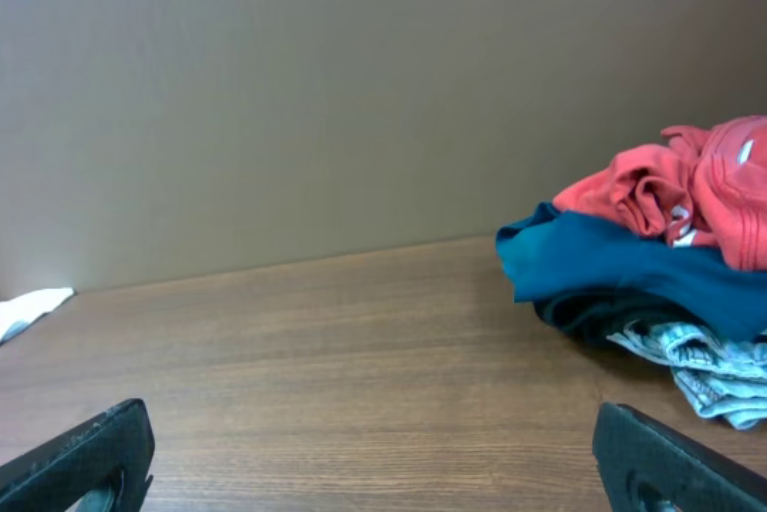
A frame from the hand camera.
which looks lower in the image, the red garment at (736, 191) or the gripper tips the gripper tips
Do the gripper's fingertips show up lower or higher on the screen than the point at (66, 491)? higher
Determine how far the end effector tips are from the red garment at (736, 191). around 32.3 cm
